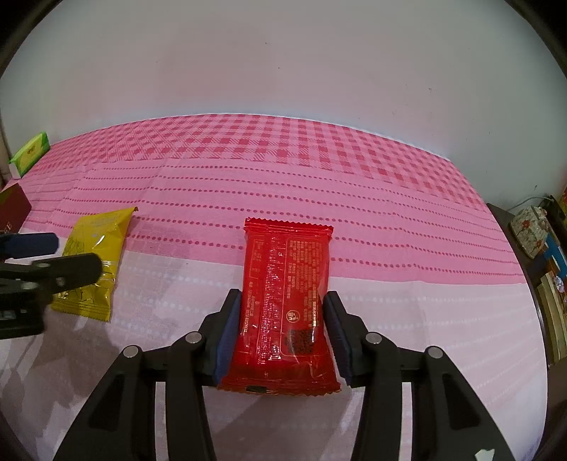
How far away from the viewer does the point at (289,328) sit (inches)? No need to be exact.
4 inches
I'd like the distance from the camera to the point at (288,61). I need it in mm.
262 millimeters
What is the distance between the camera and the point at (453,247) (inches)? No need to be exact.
7 inches
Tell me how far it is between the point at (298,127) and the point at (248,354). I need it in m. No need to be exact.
0.31 meters
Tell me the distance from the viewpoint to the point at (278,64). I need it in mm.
266 millimeters
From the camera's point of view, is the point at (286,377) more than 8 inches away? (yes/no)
No
